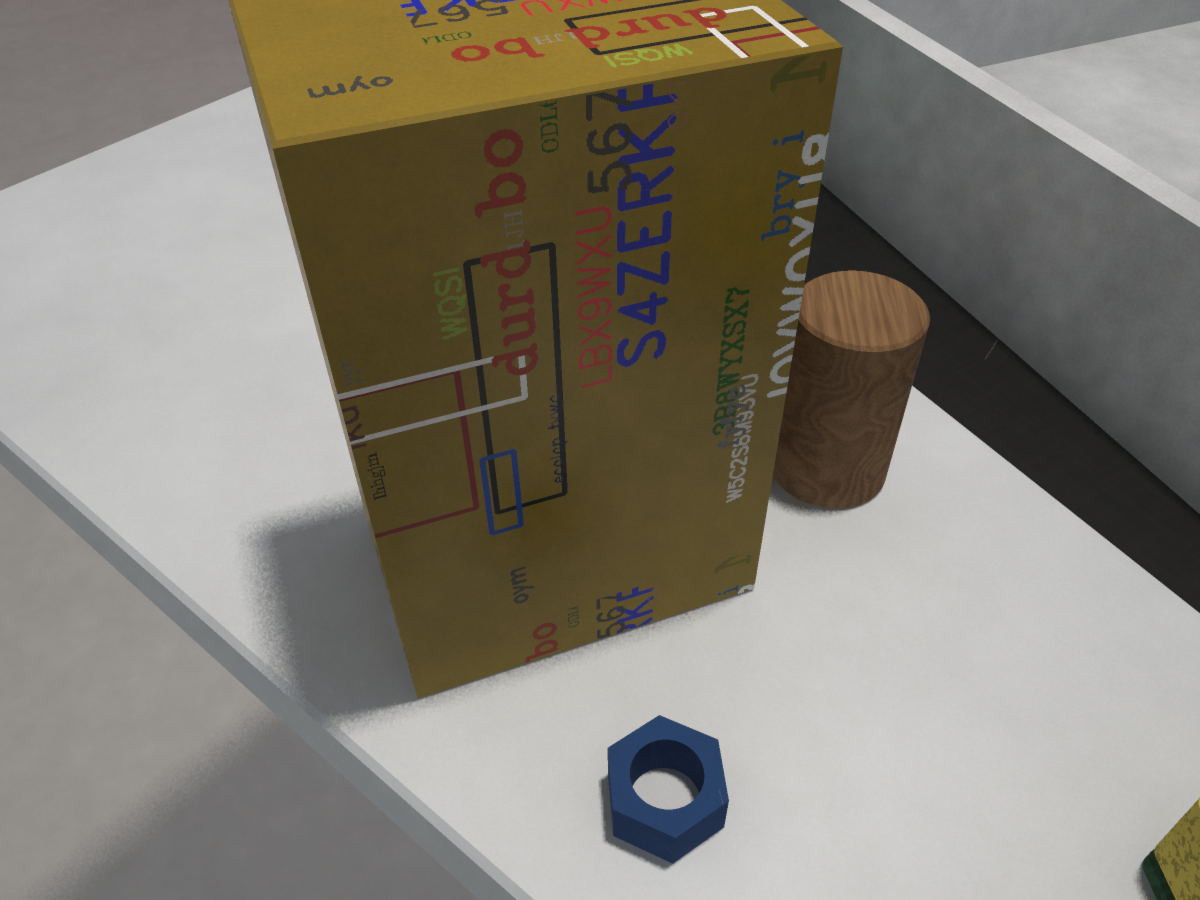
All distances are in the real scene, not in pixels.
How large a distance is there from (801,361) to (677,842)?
127 mm

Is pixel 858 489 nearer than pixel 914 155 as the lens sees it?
Yes

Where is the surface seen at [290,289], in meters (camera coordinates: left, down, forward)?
(0.119, -0.062, 0.378)

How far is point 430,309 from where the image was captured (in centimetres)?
17.2

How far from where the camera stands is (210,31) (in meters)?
2.854

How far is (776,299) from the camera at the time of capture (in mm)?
202

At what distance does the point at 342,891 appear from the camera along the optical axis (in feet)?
3.634

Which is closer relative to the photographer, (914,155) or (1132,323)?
(1132,323)

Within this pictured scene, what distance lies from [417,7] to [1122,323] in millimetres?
230

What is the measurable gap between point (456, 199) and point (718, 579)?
0.140 meters

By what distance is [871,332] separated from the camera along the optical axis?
0.256 meters

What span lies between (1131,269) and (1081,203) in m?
0.026

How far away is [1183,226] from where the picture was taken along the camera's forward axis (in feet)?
0.884

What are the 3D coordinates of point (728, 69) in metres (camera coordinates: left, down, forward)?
(-0.021, -0.063, 0.162)

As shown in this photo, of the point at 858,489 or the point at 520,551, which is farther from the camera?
the point at 858,489

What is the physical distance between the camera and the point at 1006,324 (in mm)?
346

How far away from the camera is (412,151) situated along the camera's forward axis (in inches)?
5.97

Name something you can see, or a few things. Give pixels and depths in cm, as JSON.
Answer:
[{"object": "cylinder", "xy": [848, 386], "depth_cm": 26.1}, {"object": "nut", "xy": [682, 757], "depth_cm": 23.0}]
